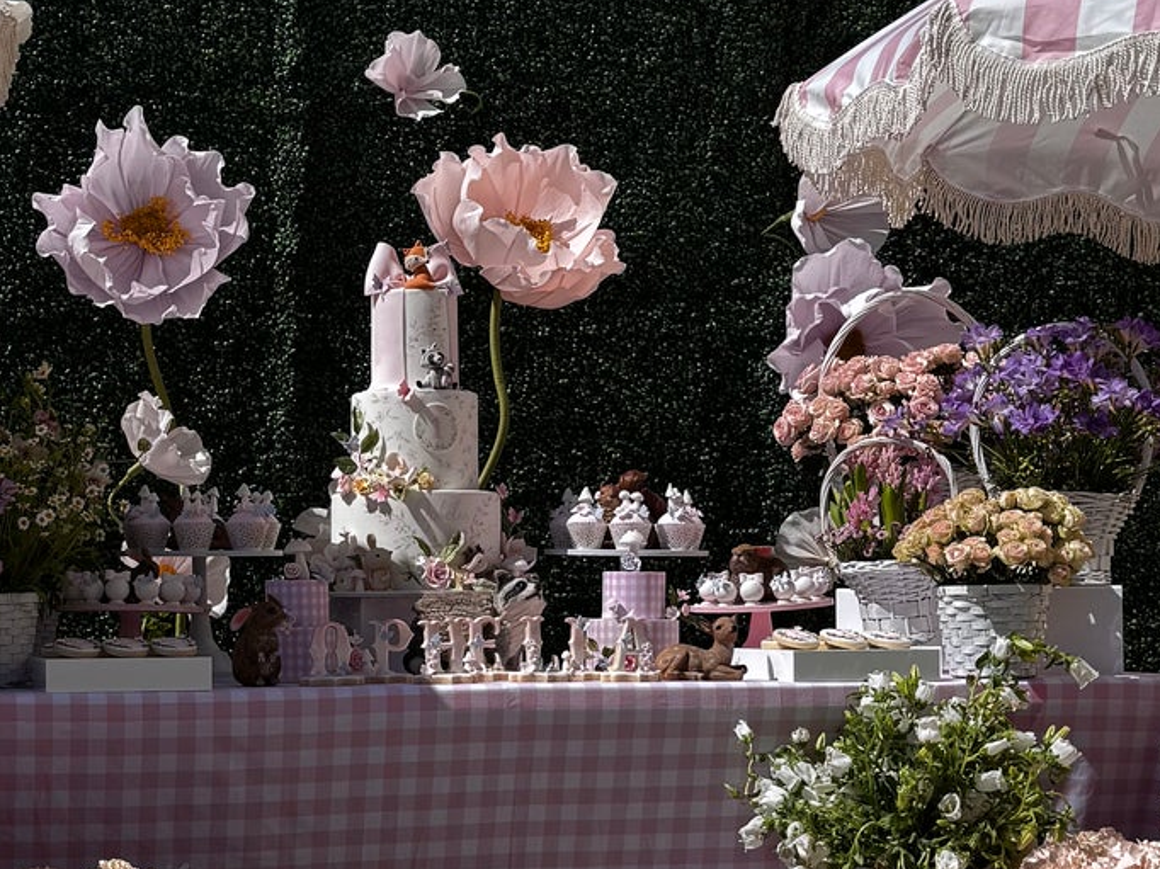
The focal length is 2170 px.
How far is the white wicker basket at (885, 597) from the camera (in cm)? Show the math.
Opposite edges: (836, 611), (938, 611)
Real span ≈ 24.1 cm
Apparent span = 938 - 836 = 102 px
Depth = focal length * real span / apparent span = 2170 * 24.1 / 102 = 512.7 cm
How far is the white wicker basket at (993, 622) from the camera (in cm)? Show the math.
Opposite edges: (938, 630), (1045, 630)
Real span ≈ 24.7 cm
Apparent span = 1045 - 938 = 107 px
Depth = focal length * real span / apparent span = 2170 * 24.7 / 107 = 500.9 cm
